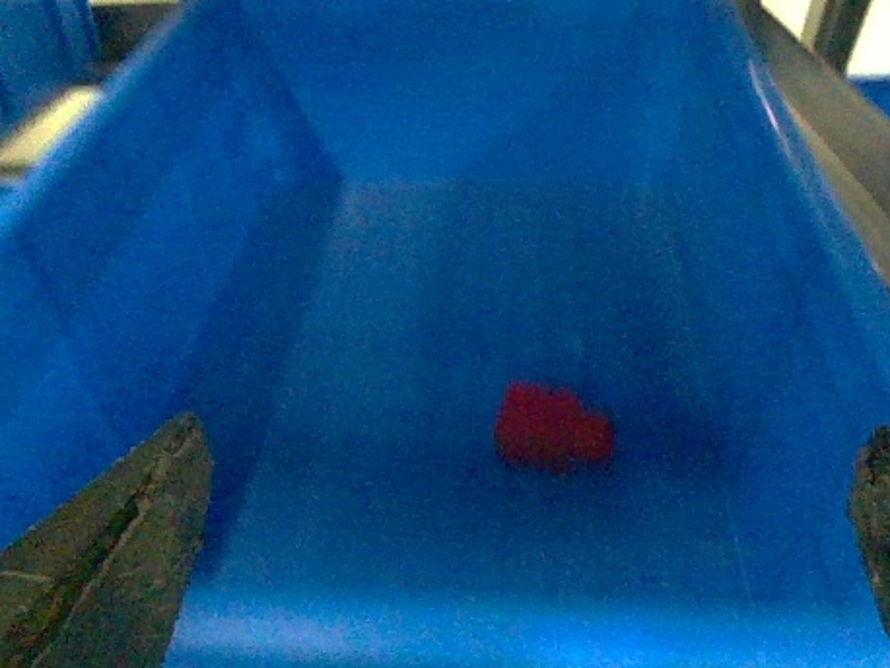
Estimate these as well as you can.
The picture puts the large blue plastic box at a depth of 33 centimetres.
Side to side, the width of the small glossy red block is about 4 centimetres.
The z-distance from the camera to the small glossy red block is 40 centimetres.
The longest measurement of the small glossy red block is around 6 centimetres.
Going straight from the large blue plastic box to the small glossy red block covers 24 centimetres.
